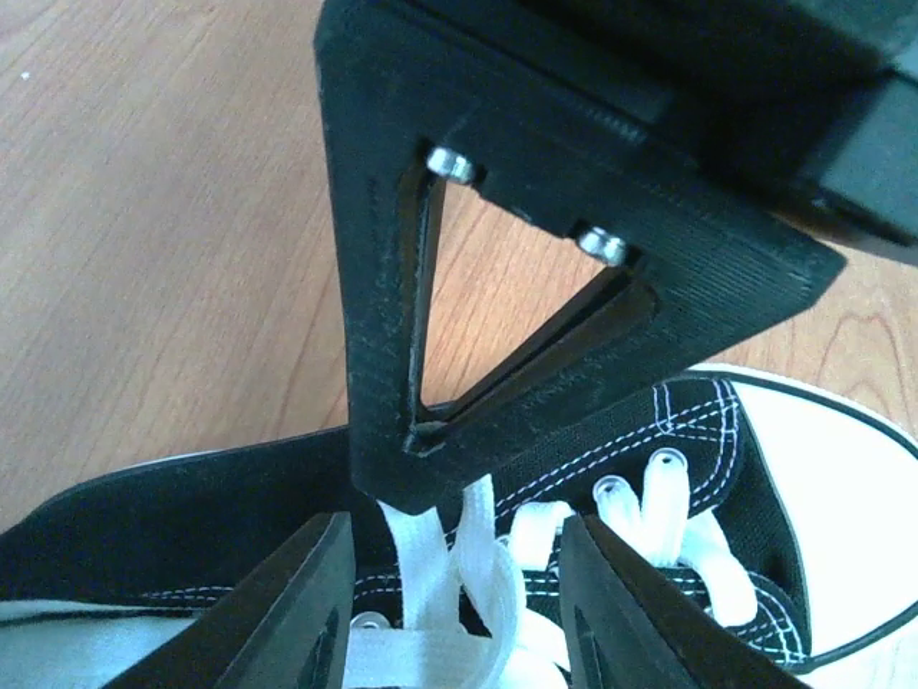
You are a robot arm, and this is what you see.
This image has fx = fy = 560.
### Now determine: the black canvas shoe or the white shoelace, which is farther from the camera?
I think the black canvas shoe.

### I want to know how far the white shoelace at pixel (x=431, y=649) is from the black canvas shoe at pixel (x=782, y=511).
It comes to 3.7 inches.

